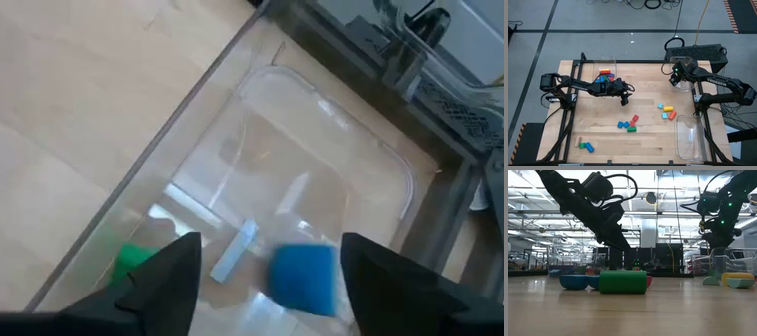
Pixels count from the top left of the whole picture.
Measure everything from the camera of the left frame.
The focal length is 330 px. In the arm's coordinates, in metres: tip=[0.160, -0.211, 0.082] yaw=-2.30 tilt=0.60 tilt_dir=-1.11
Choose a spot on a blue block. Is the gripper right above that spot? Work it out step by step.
Blue block: at (303, 277)
Going straight down, the gripper lands at: (221, 247)
Error right in the image: about 0.041 m
Error up in the image: about -0.017 m
Image right, in the arm's axes = (cos(yaw), sin(yaw)) = (cos(-2.30), sin(-2.30)) = (-0.666, -0.746)
Image up, in the arm's axes = (-sin(yaw), cos(yaw)) = (0.746, -0.666)
Move = error right * image right + error up * image up = 0.041 * (-0.666, -0.746) + (-0.017) * (0.746, -0.666) = (-0.040, -0.019) m
New position = tip + move = (0.160, -0.211) + (-0.040, -0.019) = (0.120, -0.230) m
Distance to move = sqrt((-0.040)^2 + (-0.019)^2) = 0.044 m
Lined up (within 0.02 m)? 0.044 >= 0.02, so no
